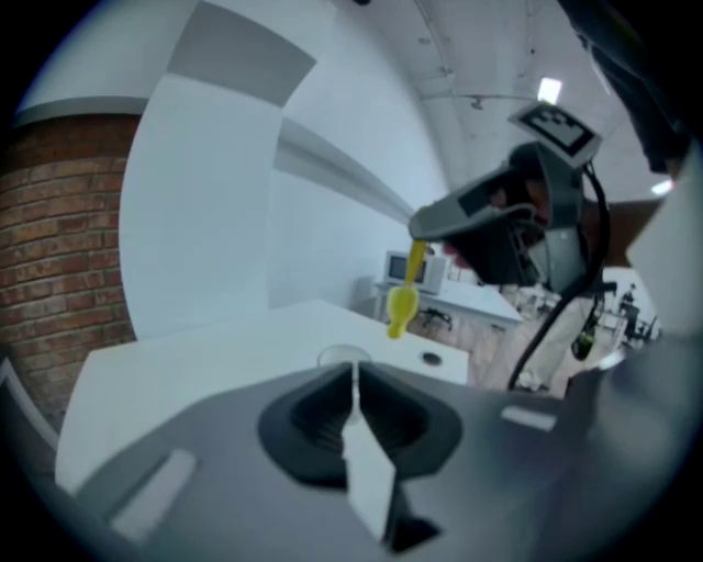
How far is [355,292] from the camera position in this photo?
3.934 ft

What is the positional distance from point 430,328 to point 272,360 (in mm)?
1985

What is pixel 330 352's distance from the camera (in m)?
0.229

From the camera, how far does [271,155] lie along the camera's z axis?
1.320ft

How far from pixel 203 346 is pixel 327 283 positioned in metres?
0.704

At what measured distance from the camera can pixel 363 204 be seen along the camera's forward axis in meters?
1.040

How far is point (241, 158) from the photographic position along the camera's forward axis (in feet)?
1.114

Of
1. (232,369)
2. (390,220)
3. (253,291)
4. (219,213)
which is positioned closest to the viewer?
(232,369)

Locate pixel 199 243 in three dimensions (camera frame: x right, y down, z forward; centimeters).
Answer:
(-37.8, -9.4, 32.0)

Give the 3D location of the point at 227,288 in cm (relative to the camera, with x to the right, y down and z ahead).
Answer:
(-34.5, 2.0, 40.0)

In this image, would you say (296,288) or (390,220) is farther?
(390,220)

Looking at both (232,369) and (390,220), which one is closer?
(232,369)

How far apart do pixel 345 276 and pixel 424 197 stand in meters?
1.388

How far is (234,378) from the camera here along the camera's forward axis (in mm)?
237

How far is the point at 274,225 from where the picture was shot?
2.044 feet

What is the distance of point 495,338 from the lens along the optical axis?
5.678 feet

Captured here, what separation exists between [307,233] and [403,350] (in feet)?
2.137
